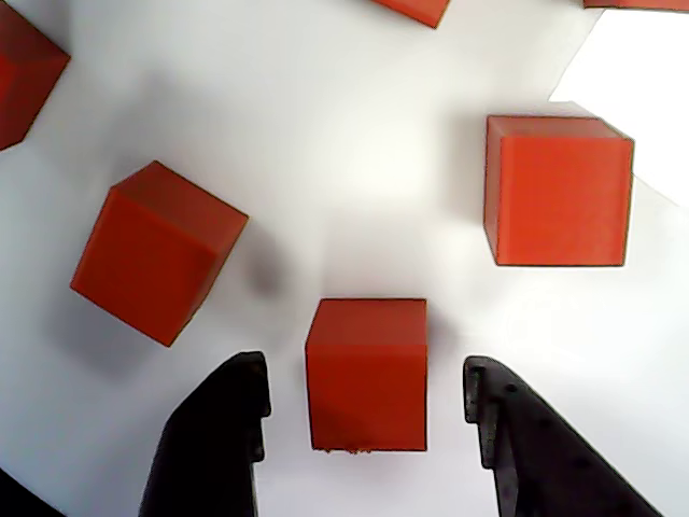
| the spot at 178,380 z-depth | 119mm |
| closer to camera (the spot at 228,75 vs the spot at 336,487) | the spot at 228,75 |
| camera-to-spot at 286,207 distance | 109mm |
| true distance the spot at 178,380 to the spot at 286,207 | 46mm |
| the spot at 215,22 depth from viewpoint | 100mm |
| shallower of the spot at 129,376 and the spot at 590,154 | the spot at 590,154 |
